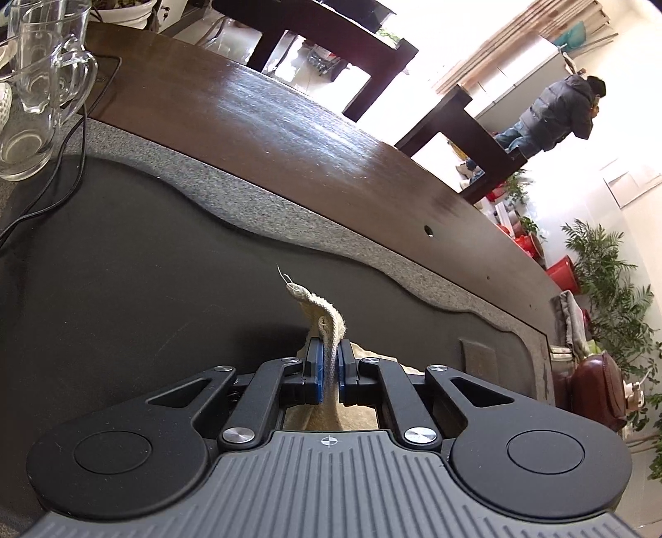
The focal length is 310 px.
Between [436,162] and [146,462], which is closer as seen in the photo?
[146,462]

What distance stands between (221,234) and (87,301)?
120 mm

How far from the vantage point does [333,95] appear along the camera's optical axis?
2.010 m

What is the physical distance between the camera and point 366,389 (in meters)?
0.099

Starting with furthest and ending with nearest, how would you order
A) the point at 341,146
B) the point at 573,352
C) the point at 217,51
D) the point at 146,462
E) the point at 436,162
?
the point at 436,162
the point at 217,51
the point at 573,352
the point at 341,146
the point at 146,462

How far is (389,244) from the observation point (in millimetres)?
351

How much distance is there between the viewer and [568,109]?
5.276ft

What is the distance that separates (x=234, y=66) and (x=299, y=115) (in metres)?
0.123

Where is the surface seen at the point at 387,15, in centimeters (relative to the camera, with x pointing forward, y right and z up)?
(153.5, 39.1, 173.6)

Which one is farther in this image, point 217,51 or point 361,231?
point 217,51

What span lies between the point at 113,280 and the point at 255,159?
0.183 m

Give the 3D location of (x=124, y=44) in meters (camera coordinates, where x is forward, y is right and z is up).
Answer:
(0.251, -0.268, 0.297)

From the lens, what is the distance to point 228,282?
8.92 inches

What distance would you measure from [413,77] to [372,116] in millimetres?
1552

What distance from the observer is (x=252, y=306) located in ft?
0.756

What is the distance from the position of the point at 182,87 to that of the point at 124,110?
81mm

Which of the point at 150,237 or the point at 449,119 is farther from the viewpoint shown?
the point at 449,119

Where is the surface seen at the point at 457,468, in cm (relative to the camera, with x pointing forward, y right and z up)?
(5.0, 2.6, -4.0)

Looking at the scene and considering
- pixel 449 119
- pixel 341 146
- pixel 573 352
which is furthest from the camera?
pixel 449 119

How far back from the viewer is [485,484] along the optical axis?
4.3 cm

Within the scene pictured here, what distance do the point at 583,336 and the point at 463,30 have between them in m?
3.411

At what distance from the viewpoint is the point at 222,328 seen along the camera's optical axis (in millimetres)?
209

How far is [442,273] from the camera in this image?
1.284 ft
